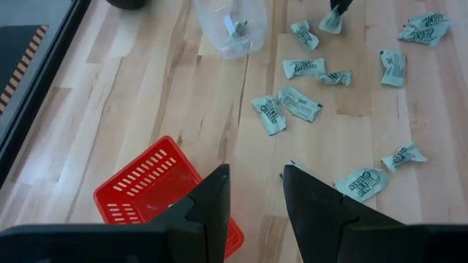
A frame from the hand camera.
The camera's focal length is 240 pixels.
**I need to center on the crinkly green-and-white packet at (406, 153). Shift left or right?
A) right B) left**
A

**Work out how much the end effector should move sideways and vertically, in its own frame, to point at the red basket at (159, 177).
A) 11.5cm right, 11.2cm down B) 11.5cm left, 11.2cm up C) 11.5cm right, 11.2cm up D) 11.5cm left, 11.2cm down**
D

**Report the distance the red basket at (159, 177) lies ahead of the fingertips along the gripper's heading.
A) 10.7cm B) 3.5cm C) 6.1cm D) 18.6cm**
D

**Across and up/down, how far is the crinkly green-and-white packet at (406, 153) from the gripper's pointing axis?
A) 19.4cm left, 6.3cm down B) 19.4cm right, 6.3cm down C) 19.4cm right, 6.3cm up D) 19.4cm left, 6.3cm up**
B

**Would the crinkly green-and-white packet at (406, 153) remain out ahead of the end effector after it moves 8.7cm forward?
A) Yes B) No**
A

